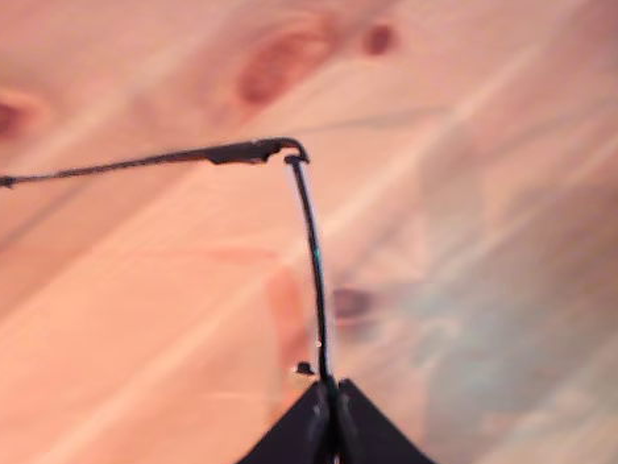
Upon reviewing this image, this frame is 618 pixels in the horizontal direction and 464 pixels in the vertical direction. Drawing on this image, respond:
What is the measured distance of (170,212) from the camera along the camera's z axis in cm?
21.8

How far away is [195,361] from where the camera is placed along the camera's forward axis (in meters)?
0.20

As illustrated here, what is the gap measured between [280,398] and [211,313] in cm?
3.8

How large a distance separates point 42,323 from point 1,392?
26 millimetres

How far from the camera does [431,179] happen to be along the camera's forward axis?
21.5 centimetres

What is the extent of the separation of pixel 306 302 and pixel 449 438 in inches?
2.53

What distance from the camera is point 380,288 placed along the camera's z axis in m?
0.20

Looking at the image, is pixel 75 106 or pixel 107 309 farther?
pixel 75 106

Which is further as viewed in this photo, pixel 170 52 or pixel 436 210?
pixel 170 52

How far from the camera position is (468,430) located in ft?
0.61

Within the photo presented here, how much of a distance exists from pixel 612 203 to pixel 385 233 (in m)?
0.08

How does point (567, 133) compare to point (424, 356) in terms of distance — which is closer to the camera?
point (424, 356)

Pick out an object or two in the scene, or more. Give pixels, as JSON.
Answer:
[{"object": "glasses", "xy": [199, 158]}]

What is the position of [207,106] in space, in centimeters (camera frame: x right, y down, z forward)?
(-3.9, -4.8, 23.0)

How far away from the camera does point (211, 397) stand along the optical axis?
0.641ft

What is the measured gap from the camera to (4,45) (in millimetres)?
246

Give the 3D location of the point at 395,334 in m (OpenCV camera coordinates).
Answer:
(0.029, 0.034, 0.198)

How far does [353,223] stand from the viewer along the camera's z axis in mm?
211
